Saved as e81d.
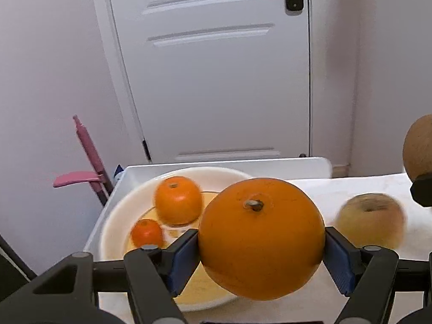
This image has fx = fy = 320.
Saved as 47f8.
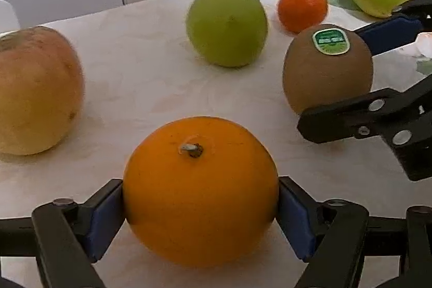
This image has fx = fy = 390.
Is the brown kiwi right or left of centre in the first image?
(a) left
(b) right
b
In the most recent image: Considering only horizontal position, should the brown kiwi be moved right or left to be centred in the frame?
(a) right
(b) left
b
